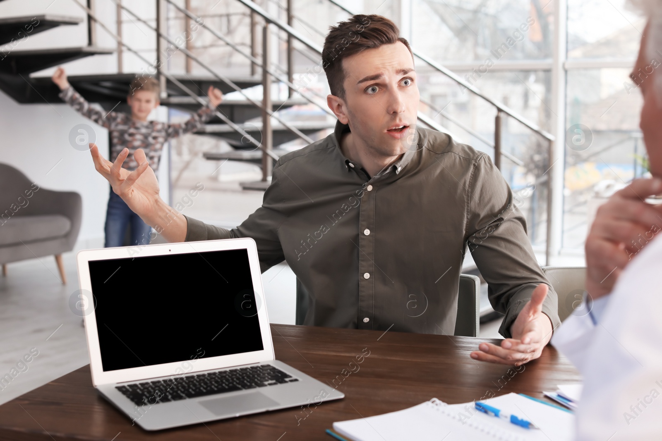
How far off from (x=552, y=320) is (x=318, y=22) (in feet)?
17.6

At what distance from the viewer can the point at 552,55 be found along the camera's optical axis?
5109 mm

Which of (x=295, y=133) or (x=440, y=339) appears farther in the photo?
(x=295, y=133)

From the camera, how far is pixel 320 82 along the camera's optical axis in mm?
5957

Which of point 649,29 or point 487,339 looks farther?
point 487,339

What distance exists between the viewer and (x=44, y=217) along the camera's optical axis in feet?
13.7

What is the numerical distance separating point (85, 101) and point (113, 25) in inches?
77.5

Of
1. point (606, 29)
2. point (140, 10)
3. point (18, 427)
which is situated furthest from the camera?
point (140, 10)

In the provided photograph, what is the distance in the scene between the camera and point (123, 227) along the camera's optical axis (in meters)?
3.95

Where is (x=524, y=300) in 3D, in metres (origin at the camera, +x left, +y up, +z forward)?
(-0.39, -0.16, 1.25)

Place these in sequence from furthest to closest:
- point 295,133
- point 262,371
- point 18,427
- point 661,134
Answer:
point 295,133
point 262,371
point 18,427
point 661,134

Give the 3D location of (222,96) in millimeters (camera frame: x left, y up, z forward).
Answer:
(828, 953, 4691)

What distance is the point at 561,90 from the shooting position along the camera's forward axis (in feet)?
16.7

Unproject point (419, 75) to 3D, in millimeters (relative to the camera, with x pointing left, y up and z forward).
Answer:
(-817, 1337, 5645)

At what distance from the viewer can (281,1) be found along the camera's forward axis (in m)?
6.12

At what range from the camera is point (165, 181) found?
21.2ft

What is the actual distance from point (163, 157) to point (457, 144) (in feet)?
17.1

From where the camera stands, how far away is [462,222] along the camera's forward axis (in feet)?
4.70

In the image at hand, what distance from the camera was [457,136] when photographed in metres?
5.77

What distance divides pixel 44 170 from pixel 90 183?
50 centimetres

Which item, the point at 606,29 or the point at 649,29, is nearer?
the point at 649,29

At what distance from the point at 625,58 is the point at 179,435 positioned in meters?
4.96

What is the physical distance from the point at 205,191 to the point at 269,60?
3.04 meters
